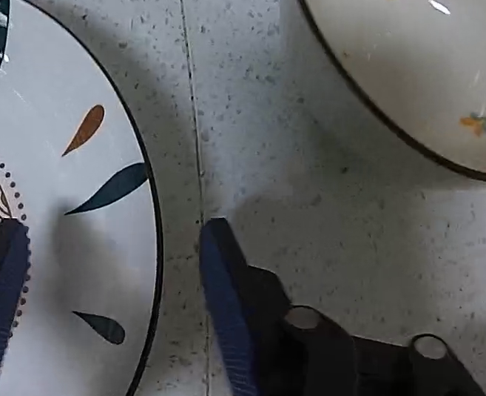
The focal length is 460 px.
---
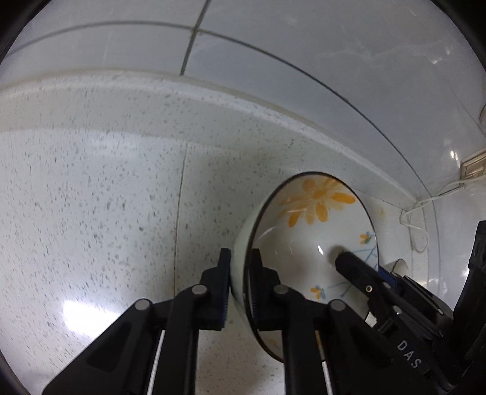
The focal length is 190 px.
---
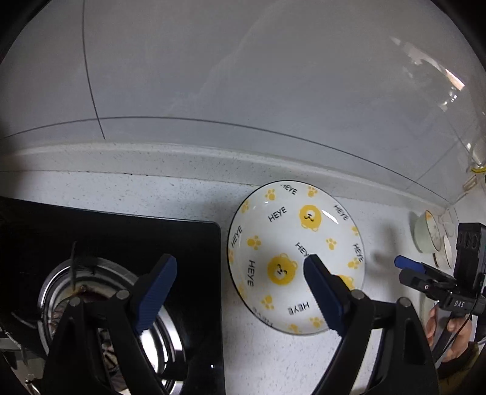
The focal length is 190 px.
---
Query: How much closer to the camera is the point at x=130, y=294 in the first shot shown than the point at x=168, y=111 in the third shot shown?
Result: 34 mm
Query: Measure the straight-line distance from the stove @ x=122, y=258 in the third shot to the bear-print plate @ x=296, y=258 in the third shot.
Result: 200 mm
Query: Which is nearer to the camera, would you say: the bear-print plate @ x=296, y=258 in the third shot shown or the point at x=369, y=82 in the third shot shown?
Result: the point at x=369, y=82 in the third shot shown
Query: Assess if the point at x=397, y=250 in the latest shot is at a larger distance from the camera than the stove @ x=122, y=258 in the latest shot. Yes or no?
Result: yes
